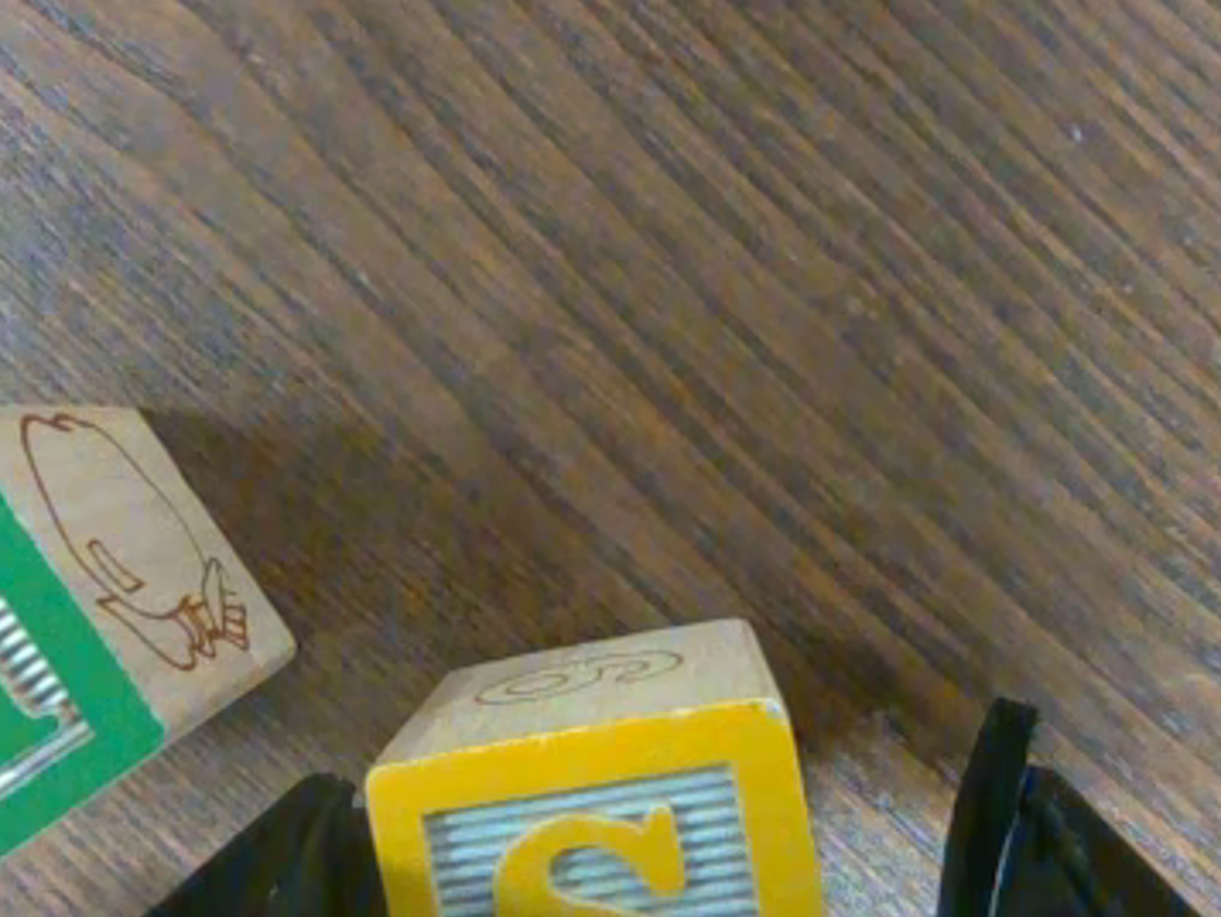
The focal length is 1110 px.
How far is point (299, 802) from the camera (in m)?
0.08
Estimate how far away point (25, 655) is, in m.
0.08
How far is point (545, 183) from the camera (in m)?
0.11
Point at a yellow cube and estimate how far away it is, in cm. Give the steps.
Pixel: (583, 792)
Opposite edges: (390, 905), (807, 830)
Span in the image = sqrt((807 - 390)**2 + (905 - 830)**2) = 424 px
Real span ~ 3.1 cm
Distance from the camera = focal length * real span / span in the image = 1110 * 3.1 / 424 = 8.1 cm
